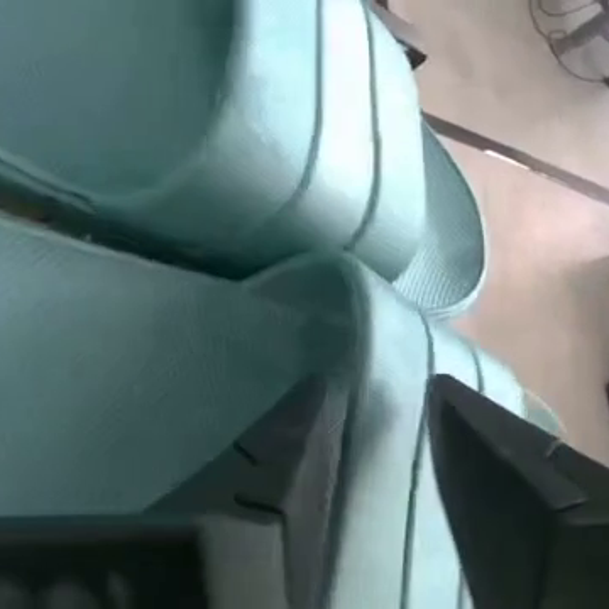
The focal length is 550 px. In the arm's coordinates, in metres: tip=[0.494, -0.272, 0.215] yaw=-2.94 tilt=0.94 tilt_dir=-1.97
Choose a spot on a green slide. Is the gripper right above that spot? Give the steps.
Green slide: pixel (376, 406)
Going straight down, the gripper lands at: (391, 395)
Offset right in the picture: about -0.006 m
Offset up in the picture: about -0.003 m
Picture right, in the arm's axes = (cos(yaw), sin(yaw)) = (cos(-2.94), sin(-2.94)) = (-0.980, -0.200)
Picture up, in the arm's axes = (-sin(yaw), cos(yaw)) = (0.200, -0.980)
Move = offset right * picture right + offset up * picture up = -0.006 * (-0.980, -0.200) + (-0.003) * (0.200, -0.980) = (0.005, 0.004) m
Goal = tip + move = (0.494, -0.272) + (0.005, 0.004) = (0.499, -0.268) m
Distance to move = sqrt(0.005^2 + 0.004^2) = 0.006 m
Lined up (within 0.02 m)? 0.006 < 0.02, so yes
